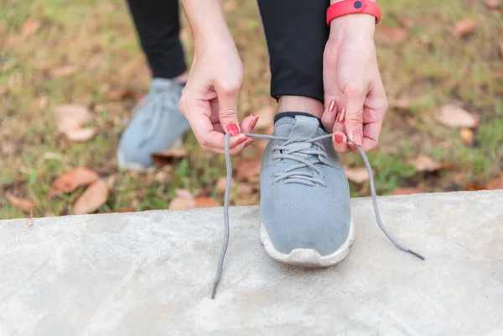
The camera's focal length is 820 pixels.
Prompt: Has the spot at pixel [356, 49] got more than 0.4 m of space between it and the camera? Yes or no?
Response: yes

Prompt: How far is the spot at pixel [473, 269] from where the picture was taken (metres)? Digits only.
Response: 0.930

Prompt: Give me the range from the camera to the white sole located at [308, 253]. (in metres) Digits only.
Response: 0.892

